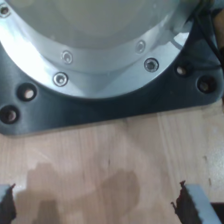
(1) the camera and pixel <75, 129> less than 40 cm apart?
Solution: yep
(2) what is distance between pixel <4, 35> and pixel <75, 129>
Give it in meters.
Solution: They're about 0.069 m apart.
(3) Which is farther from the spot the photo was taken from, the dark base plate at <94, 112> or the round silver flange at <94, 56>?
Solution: The dark base plate is further.
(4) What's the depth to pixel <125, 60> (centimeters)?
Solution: I'd estimate 16.1 cm.
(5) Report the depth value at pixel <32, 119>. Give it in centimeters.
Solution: Looks like 17.2 cm.
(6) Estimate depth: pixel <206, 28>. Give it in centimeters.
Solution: Pixel <206, 28> sits about 18.0 cm away.
